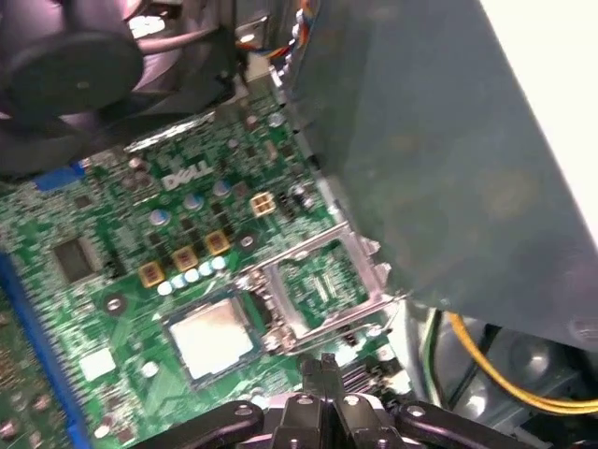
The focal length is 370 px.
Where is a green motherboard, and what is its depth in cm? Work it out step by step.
Location: (134, 257)
Endpoints: (48, 336), (336, 212)
Span in pixels = √((336 - 48)² + (336 - 212)²) = 314 px
Physical span ≈ 16.6 cm
Distance = focal length · physical span / span in pixels = 370 · 16.6 / 314 = 19.6 cm
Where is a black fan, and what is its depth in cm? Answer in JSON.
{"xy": [86, 88], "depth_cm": 10.7}
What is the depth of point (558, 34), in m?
0.077
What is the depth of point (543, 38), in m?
0.077
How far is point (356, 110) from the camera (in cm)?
14.9
